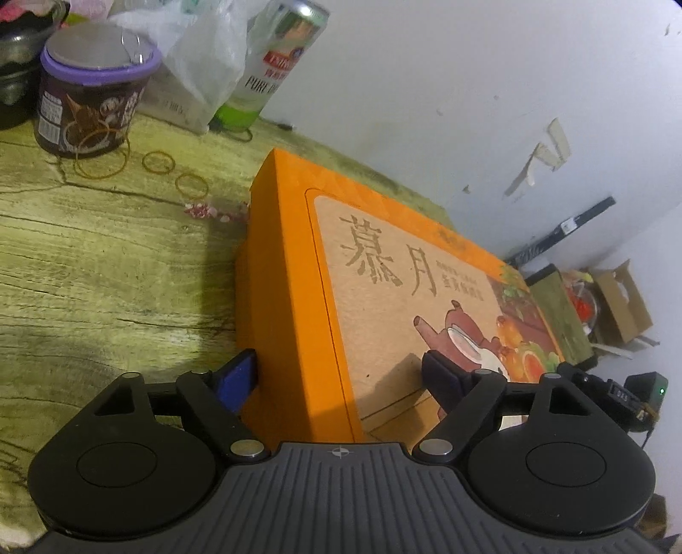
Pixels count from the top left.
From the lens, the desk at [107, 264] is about 16.4 centimetres away.
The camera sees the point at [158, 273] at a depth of 18.8 centimetres.
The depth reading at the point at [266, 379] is 12.6 centimetres.
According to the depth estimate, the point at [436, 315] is 17.6 centimetres from the camera.
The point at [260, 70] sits 25.8 centimetres from the camera.
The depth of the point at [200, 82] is 22.2 centimetres.
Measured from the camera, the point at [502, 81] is 38.8 centimetres away.
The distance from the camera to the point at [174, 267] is 19.9 centimetres.
